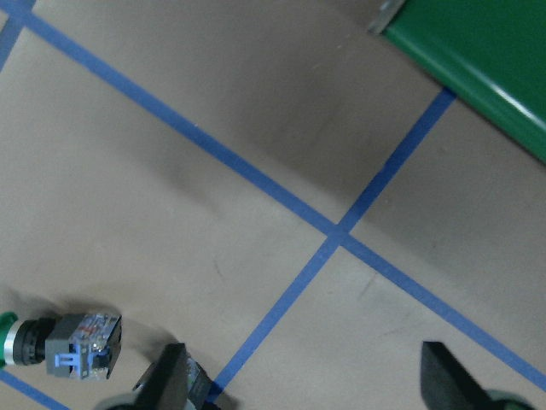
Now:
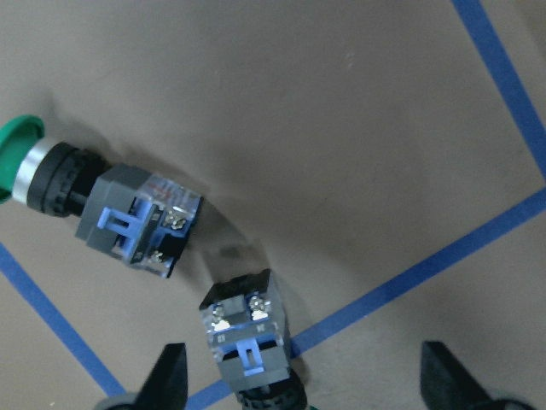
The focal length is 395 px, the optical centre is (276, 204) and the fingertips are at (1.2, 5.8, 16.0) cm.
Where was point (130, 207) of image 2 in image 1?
[69, 349]
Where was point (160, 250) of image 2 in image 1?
[95, 366]
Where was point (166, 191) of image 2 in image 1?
[91, 328]
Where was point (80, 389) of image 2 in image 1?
out of view
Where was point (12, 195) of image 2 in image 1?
[6, 362]
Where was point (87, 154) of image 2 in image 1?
[40, 322]
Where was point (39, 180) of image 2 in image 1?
[16, 350]
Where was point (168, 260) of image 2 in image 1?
[104, 369]
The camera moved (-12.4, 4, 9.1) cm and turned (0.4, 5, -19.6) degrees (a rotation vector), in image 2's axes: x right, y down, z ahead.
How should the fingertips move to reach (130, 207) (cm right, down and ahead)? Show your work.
Same point in image 1: (69, 349)
Lens distortion: small
Without the rotation = (69, 349) rotated by (-0.4, -5, 19.6) degrees = (-17, 272)
Parallax in x = -17 - 130 = -147 px
Pixels from centre = -17 - 276 = -293 px
Depth = (focal length * move right - pixels from centre * move ahead) / parallax = (395 * (-12.4) - (-293) * 9.1) / (-147) = (-4898 - (-2666.3)) / (-147) = -2231.7 / (-147) = 15.2 cm
Right of the camera = (x - centre x) * depth / focal length = (130 - 276) * 15.2 / 395 = -5.6 cm
Down from the camera = (y - centre y) * depth / focal length = (207 - 204) * 15.2 / 395 = 0.1 cm
Offset = (right, down, depth) - fingertips = (-5.6, 0.1, 15.2) - (1.2, 5.8, 16.0) = (-6.8, -5.7, -0.8) cm
Between the fingers? no
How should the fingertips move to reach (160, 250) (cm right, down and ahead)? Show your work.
Same point in image 1: (95, 366)
Lens distortion: small
Without the rotation = (95, 366) rotated by (-0.4, -5, 19.6) degrees = (4, 298)
Parallax in x = 4 - 160 = -156 px
Pixels from centre = 4 - 276 = -272 px
Depth = (focal length * move right - pixels from centre * move ahead) / parallax = (395 * (-12.4) - (-272) * 9.1) / (-156) = (-4898 - (-2475.2)) / (-156) = -2422.8 / (-156) = 15.5 cm
Right of the camera = (x - centre x) * depth / focal length = (160 - 276) * 15.5 / 395 = -4.6 cm
Down from the camera = (y - centre y) * depth / focal length = (250 - 204) * 15.5 / 395 = 1.8 cm
Offset = (right, down, depth) - fingertips = (-4.6, 1.8, 15.5) - (1.2, 5.8, 16.0) = (-5.8, -4.0, -0.5) cm
Between the fingers? no
